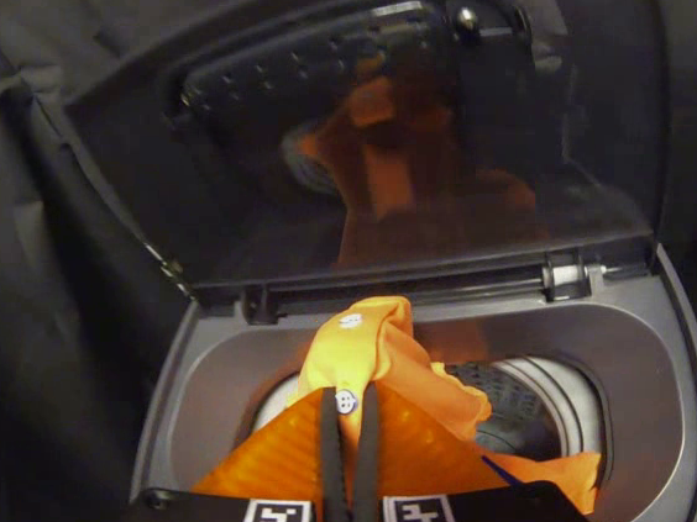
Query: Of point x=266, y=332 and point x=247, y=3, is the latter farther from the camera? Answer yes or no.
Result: No.
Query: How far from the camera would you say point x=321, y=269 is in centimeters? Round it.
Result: 28 cm.
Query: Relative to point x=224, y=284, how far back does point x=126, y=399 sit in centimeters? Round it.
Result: 31 cm.
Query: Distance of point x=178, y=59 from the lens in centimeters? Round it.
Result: 16 cm.
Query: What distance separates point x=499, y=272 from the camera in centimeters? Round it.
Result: 26 cm.
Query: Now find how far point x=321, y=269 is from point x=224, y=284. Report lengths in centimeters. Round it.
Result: 8 cm.
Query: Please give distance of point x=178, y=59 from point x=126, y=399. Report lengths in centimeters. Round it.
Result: 69 cm.
